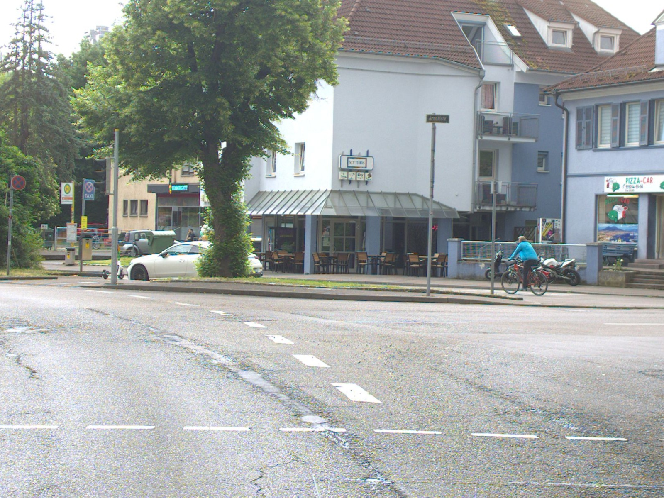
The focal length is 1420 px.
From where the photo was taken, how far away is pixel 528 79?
60.5 meters

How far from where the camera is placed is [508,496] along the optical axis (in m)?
8.13

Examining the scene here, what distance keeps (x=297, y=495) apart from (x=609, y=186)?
153 feet

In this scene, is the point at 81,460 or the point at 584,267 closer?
the point at 81,460

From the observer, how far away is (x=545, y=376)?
50.9ft

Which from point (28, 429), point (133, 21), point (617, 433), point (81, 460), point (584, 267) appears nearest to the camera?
point (81, 460)

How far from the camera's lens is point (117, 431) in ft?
33.7

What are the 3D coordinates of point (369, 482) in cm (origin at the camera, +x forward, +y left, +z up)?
(857, -23, -139)

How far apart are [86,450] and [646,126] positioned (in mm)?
44705

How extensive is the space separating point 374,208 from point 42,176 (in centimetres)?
1568

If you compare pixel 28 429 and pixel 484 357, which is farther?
pixel 484 357

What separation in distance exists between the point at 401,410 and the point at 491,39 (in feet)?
172

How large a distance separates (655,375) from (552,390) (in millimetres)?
2776

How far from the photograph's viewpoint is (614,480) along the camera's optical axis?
8782 mm

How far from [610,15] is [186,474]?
5907 centimetres

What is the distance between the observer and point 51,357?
16028 mm

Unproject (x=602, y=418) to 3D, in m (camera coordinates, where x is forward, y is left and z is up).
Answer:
(12.01, -2.28, -1.42)

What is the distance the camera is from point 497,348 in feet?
62.4

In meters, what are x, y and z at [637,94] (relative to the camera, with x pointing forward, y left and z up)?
(51.83, -11.10, 5.57)

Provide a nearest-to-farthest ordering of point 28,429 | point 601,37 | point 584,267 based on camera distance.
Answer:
point 28,429 < point 584,267 < point 601,37

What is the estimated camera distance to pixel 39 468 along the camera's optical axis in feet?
28.7

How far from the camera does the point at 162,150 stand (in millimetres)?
38176

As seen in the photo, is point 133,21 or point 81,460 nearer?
point 81,460
